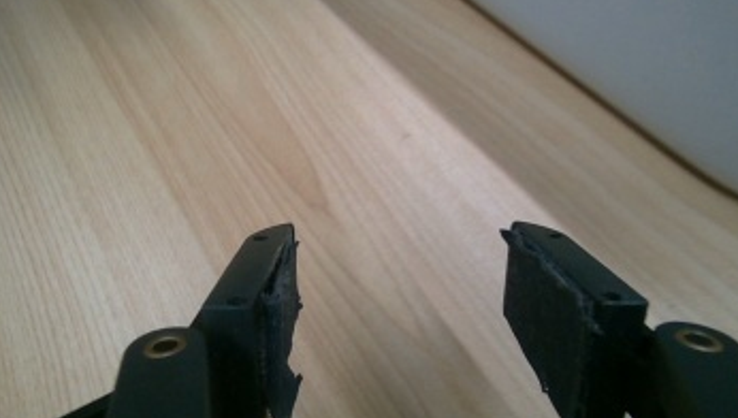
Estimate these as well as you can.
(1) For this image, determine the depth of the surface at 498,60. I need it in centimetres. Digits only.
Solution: 17.6
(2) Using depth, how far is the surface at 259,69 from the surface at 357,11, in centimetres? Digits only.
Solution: 4.9
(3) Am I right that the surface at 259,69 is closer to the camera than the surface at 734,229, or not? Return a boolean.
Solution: false
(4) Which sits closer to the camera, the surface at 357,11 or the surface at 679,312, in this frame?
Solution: surface at 679,312
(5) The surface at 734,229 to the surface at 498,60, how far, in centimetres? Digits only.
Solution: 9.4
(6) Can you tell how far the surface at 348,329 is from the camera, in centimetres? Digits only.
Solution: 12.9
